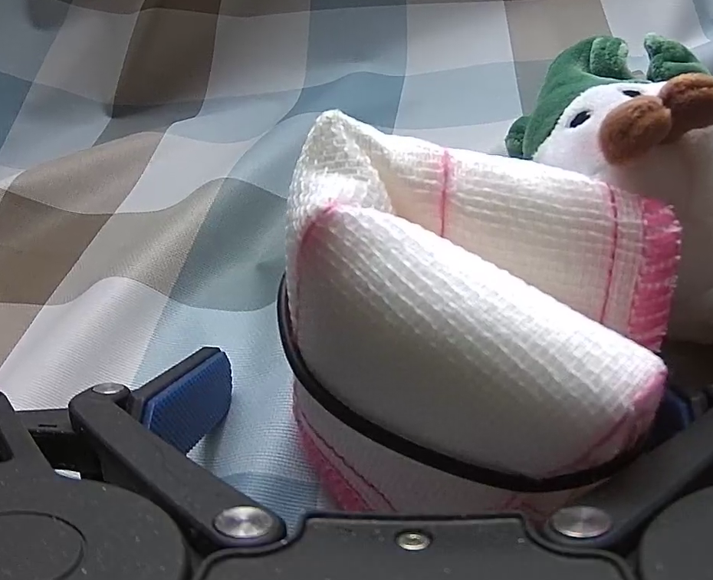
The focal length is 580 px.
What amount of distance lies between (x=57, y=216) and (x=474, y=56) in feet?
0.774

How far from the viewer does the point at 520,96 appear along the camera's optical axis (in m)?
0.268

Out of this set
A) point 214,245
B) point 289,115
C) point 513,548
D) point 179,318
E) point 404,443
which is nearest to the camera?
point 513,548

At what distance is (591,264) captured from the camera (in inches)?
3.36

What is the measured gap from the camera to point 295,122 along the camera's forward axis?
26.5cm

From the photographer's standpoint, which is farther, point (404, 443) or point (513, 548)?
point (404, 443)

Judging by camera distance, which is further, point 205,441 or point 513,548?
point 205,441

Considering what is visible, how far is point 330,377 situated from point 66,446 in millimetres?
49

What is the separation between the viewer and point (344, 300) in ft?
0.261

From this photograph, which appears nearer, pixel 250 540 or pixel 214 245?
pixel 250 540

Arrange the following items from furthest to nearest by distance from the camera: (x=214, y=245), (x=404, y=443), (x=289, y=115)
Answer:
(x=289, y=115) → (x=214, y=245) → (x=404, y=443)

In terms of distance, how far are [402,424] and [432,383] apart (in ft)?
0.040

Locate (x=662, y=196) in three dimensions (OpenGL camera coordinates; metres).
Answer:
(0.057, 0.017, -0.096)

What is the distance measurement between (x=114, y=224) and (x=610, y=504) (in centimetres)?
22.1

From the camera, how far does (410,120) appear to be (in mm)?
268

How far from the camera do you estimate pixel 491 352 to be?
66 millimetres

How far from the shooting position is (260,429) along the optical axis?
5.47 inches

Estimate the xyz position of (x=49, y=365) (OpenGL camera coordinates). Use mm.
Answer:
(-96, -26, -159)

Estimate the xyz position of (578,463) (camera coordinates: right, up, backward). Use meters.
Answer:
(0.027, -0.023, -0.066)

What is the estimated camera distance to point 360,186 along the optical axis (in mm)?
85

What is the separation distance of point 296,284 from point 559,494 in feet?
0.159

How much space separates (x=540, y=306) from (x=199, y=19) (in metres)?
0.333

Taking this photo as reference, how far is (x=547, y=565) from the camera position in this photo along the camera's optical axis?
2.10 inches
